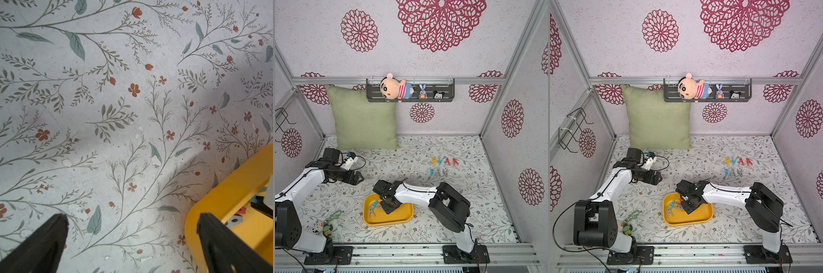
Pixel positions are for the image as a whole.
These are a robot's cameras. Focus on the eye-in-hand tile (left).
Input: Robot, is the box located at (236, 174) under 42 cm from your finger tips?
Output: Yes
